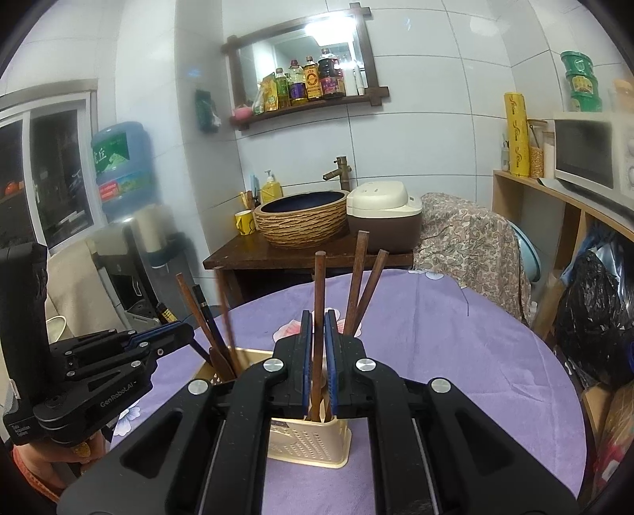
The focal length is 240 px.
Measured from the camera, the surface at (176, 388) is 13.4 in away.
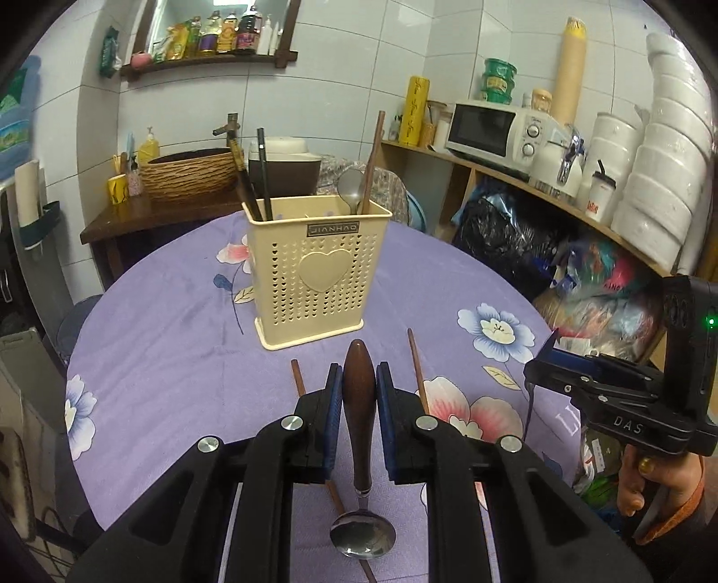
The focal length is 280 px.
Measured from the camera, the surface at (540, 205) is 28.0 in away.
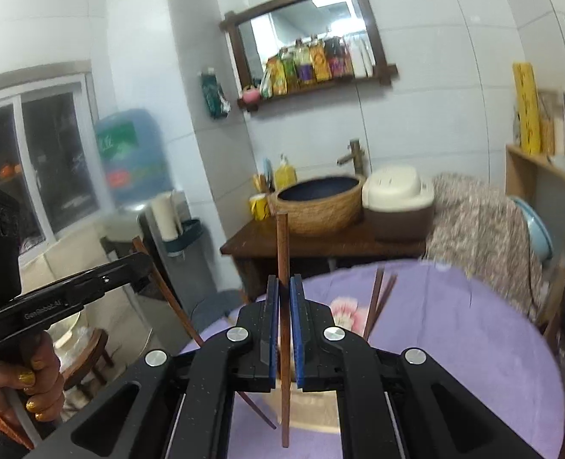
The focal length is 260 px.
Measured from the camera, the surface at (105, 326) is 38.6 in away.
